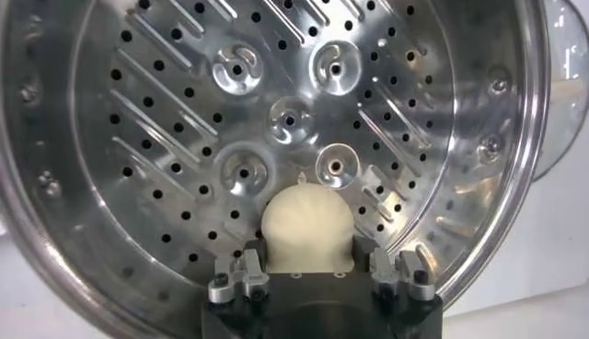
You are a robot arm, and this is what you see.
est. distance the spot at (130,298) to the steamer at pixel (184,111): 12.1cm
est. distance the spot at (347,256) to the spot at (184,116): 15.3cm
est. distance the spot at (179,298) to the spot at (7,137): 13.7cm
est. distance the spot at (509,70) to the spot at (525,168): 6.5cm
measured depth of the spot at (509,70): 19.7cm
